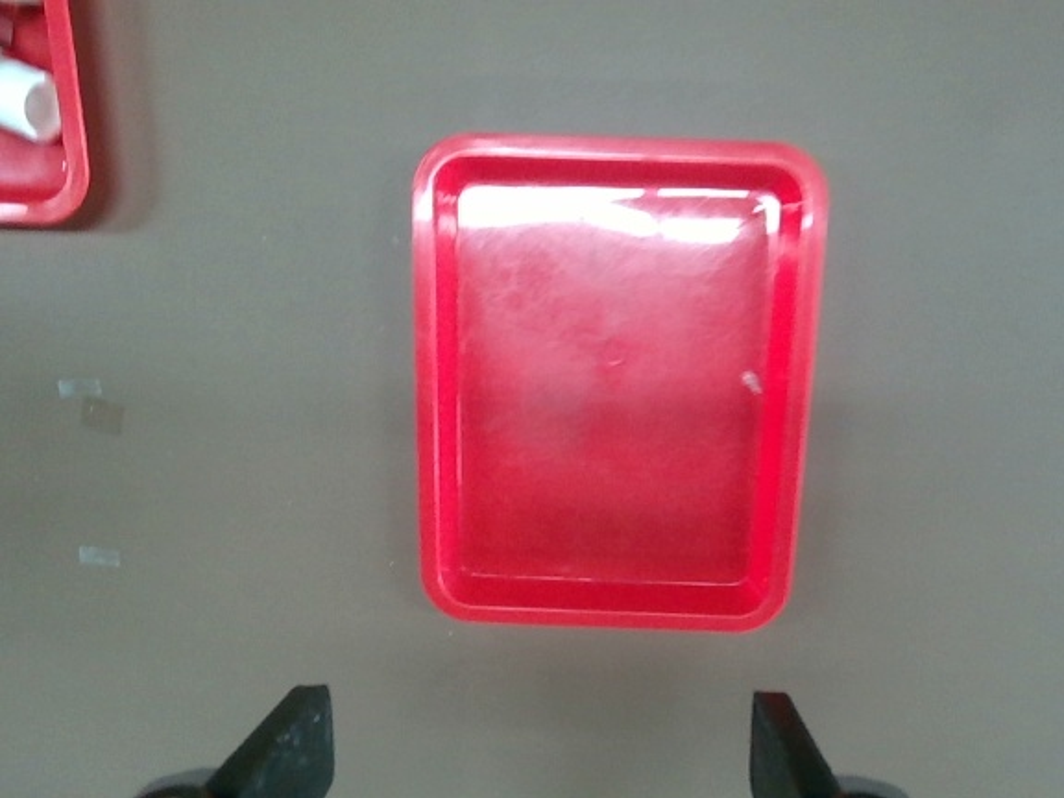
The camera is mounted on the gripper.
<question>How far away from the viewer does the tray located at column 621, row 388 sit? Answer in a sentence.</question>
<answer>The distance between the lens and the tray located at column 621, row 388 is 20.0 in.</answer>
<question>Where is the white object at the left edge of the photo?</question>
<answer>It is in the red container that is partly visible in the upper-left corner.</answer>
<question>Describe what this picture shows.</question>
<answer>An empty red tray lies on a plain grey surface, with part of another red container holding a white object at the upper left and two dark gripper fingers at the bottom edge.</answer>
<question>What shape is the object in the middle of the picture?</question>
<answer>It is a rectangle with rounded corners.</answer>
